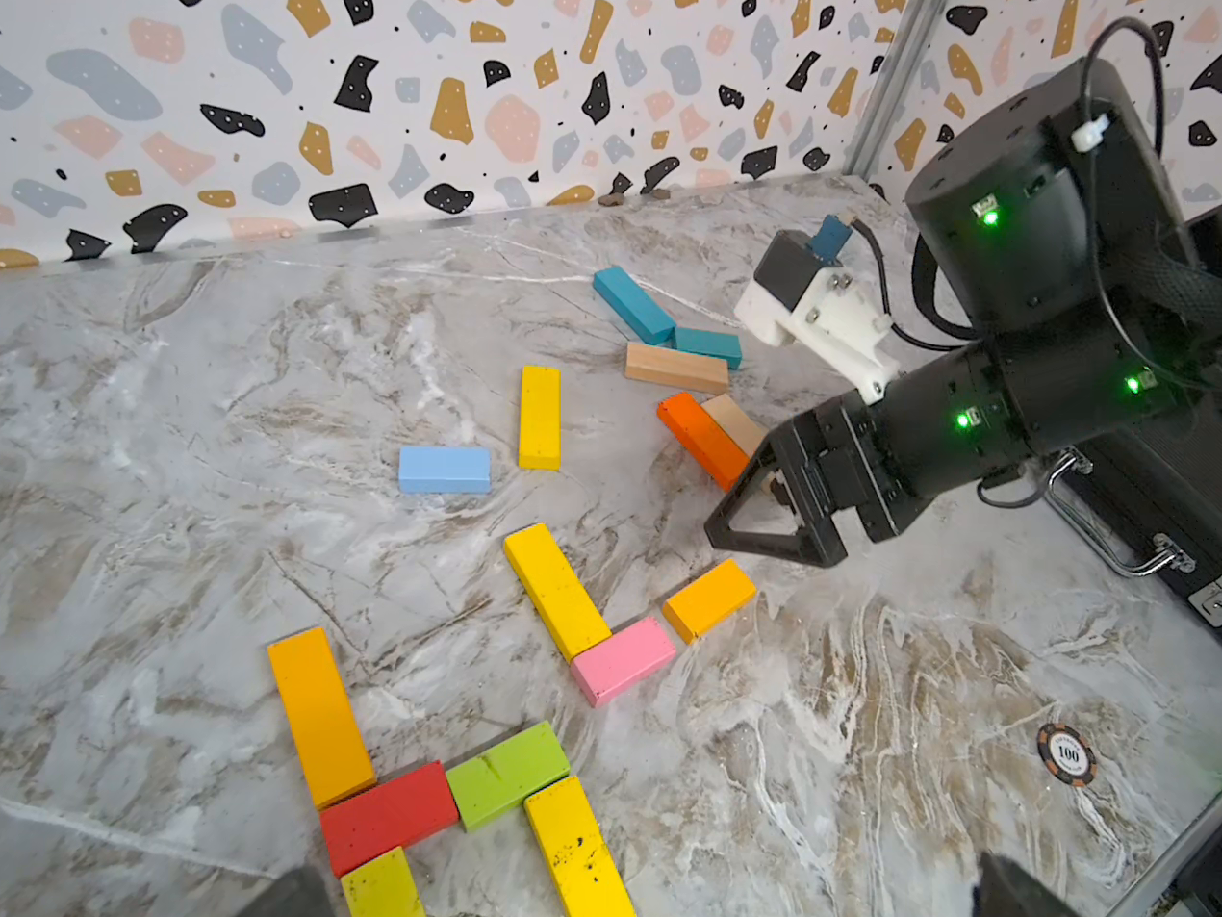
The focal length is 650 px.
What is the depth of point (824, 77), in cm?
76.3
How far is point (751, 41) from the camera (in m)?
0.683
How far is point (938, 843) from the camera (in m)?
0.384
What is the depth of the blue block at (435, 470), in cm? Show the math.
Real size ≈ 5.9 cm
Endpoints: (398, 470), (490, 470)
Apparent size = 490 - 398 = 92 px
Distance = focal length × real size / apparent size = 650 × 5.9 / 92 = 41.7 cm
